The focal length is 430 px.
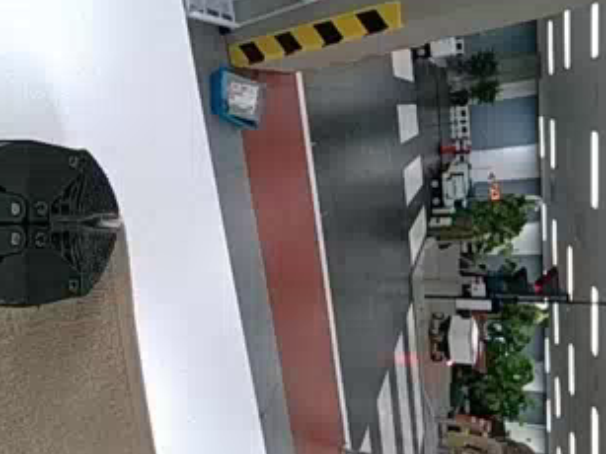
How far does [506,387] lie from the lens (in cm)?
988.5

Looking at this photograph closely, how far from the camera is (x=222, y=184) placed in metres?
1.981

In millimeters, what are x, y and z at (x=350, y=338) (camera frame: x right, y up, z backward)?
(391, -949, -3706)

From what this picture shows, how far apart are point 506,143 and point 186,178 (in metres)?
14.886

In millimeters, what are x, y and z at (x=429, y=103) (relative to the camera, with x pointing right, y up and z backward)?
(2722, 2700, -9617)

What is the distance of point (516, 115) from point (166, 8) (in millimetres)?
14905

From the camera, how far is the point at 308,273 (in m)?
2.938

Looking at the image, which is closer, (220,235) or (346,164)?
(220,235)

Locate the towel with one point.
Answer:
[28,383]

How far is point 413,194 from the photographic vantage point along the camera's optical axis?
23.252ft

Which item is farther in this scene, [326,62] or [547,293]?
[547,293]

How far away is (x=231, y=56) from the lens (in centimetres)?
200.5

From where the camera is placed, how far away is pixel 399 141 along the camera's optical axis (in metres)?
6.234

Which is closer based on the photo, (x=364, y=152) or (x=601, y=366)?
(x=364, y=152)

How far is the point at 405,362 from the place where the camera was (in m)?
5.699

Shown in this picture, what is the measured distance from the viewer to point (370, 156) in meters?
4.618

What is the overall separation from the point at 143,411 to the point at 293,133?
2.541 m

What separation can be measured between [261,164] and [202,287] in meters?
1.962
